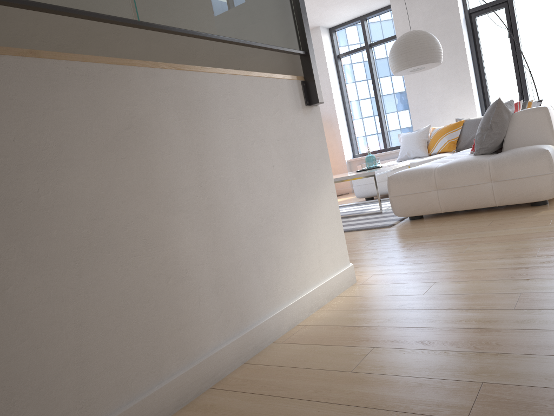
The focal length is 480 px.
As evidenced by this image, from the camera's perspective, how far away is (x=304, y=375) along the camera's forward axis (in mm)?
1486

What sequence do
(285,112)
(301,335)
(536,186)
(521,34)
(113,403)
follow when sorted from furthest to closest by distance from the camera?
(521,34) > (536,186) > (285,112) > (301,335) > (113,403)

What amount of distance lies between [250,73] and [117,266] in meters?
1.00

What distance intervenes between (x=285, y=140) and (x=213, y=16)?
598 mm

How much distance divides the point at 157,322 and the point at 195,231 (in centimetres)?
32

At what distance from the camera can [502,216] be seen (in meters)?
3.44

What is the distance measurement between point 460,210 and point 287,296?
2351 millimetres

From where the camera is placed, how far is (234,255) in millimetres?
1734

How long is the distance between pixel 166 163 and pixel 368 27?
7.81 metres

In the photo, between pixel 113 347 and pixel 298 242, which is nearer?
pixel 113 347

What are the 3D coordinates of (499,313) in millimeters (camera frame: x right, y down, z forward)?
(769, 364, 1661)

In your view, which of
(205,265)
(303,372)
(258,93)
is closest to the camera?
(303,372)

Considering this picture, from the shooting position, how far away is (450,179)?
3785mm

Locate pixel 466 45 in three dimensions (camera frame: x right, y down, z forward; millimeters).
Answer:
(2884, -2473, 7297)

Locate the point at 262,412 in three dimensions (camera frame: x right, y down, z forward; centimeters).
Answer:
(-4, 56, 131)

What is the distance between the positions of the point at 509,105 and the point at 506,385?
3.42m

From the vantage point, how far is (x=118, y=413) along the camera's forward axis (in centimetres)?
126

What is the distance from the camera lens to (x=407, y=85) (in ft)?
25.6

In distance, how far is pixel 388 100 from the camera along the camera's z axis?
27.8 ft

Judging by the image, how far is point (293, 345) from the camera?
5.75 ft

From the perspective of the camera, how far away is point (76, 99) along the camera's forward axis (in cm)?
129

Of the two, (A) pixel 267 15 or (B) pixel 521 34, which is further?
(B) pixel 521 34

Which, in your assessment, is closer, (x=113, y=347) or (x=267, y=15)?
(x=113, y=347)
